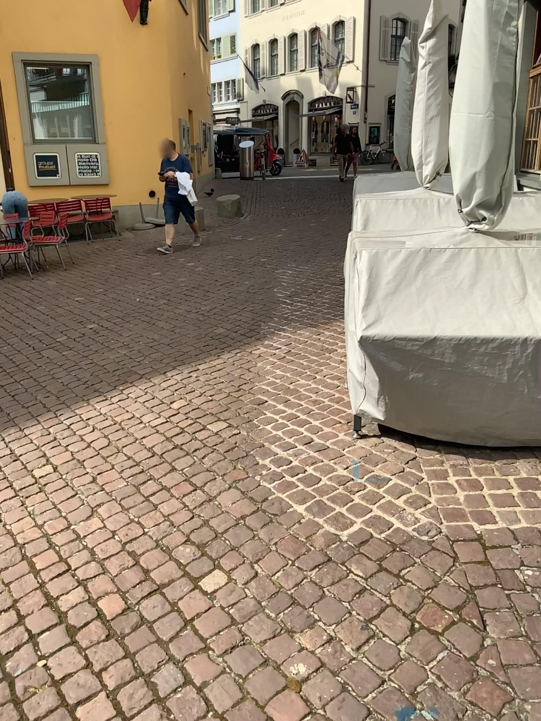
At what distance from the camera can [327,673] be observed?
1.68 m

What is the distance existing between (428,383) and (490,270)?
0.60m

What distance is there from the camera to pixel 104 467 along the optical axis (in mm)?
2910

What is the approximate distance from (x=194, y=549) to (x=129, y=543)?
27 centimetres

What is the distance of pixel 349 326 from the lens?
2615 millimetres

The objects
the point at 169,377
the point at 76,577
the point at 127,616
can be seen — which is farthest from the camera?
the point at 169,377

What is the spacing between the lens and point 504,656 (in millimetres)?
1700

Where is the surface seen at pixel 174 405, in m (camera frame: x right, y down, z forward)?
(-0.55, 0.31, 3.50)

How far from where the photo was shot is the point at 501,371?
256 centimetres

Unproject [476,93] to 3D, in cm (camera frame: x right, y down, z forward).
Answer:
(95, -119, 274)

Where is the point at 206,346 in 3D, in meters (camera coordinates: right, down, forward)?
(-0.48, -0.05, 4.49)

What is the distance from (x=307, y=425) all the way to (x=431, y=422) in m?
0.64

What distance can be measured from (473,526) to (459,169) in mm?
1659

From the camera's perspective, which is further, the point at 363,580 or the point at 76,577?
the point at 76,577

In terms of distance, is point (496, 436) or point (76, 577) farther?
point (496, 436)

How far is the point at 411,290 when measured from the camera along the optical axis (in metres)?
2.66

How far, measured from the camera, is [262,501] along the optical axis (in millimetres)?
2514

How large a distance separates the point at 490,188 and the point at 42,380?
307cm

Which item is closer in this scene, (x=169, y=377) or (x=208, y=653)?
(x=208, y=653)

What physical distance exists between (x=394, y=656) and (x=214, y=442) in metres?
1.52

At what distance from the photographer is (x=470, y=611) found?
6.10 feet

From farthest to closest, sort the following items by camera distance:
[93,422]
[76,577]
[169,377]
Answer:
[169,377] → [93,422] → [76,577]

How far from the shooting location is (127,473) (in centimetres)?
284
